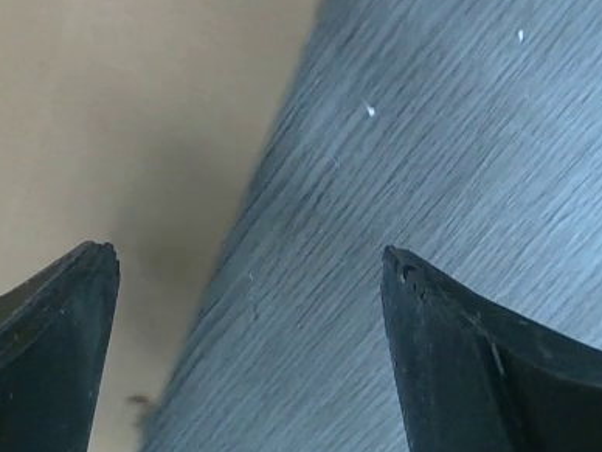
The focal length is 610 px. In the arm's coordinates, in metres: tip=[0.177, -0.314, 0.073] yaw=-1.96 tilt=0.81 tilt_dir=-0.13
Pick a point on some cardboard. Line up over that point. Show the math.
Cardboard: at (31, 45)
Going straight down, the gripper lands at: (294, 222)
Error right in the picture ≈ -0.096 m
Error up in the picture ≈ 0.061 m
Picture right, in the arm's axes = (cos(yaw), sin(yaw)) = (cos(-1.96), sin(-1.96)) = (-0.379, -0.925)
Picture up, in the arm's axes = (-sin(yaw), cos(yaw)) = (0.925, -0.379)
Move = error right × picture right + error up × picture up = -0.096 × (-0.379, -0.925) + 0.061 × (0.925, -0.379) = (0.093, 0.066) m
Goal = tip + move = (0.177, -0.314) + (0.093, 0.066) = (0.270, -0.248) m
Distance to move = √(0.093² + 0.066²) = 0.114 m
Already lined up (within 0.02 m)? 0.114 ≥ 0.02, so no
